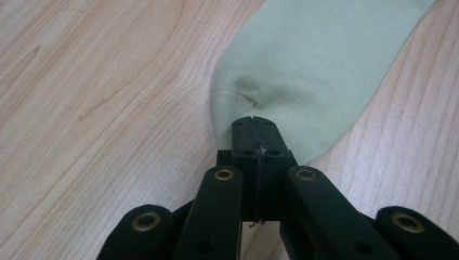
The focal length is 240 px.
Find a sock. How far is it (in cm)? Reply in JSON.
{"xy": [311, 51], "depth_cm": 12.6}
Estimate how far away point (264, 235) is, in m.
0.098
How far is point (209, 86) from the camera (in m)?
0.127
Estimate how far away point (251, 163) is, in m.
0.074
